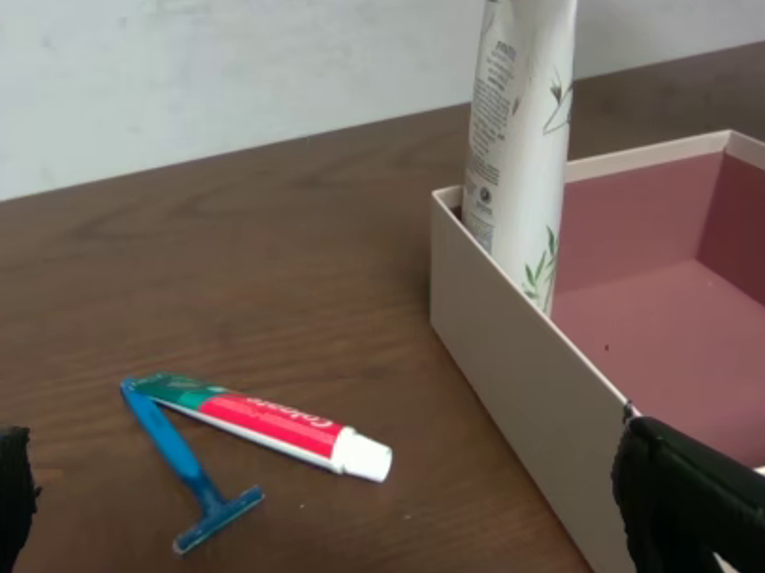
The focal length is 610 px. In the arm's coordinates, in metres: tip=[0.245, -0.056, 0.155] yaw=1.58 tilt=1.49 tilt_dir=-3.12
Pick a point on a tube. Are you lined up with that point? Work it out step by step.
Tube: at (300, 434)
Where the gripper would land if lowered vertically: below the picture
Error right in the picture ≈ -0.016 m
Error up in the picture ≈ 0.135 m
Picture right, in the arm's axes = (cos(yaw), sin(yaw)) = (cos(1.58), sin(1.58)) = (-0.009, 1.000)
Picture up, in the arm's axes = (-sin(yaw), cos(yaw)) = (-1.000, -0.009)
Move = error right × picture right + error up × picture up = -0.016 × (-0.009, 1.000) + 0.135 × (-1.000, -0.009) = (-0.135, -0.017) m
New position = tip + move = (0.245, -0.056) + (-0.135, -0.017) = (0.110, -0.073) m
Distance to move = √((-0.135)² + (-0.017)²) = 0.136 m
Lined up (within 0.02 m)? 0.136 ≥ 0.02, so no
